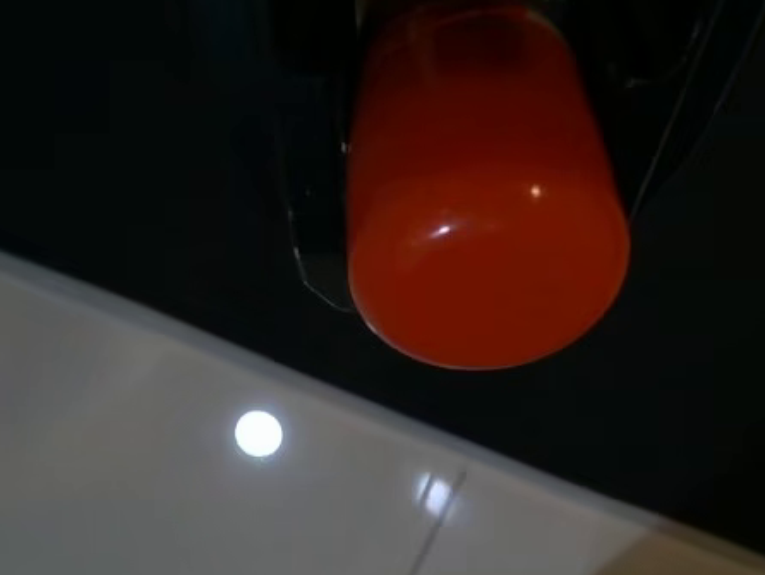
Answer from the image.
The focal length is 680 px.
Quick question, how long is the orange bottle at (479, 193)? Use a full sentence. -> In the real world, the longest dimension of the orange bottle at (479, 193) is about 4 cm.
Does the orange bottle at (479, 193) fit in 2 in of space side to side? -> Yes
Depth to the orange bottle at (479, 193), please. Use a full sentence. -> The distance between the lens and the orange bottle at (479, 193) is 6 cm.
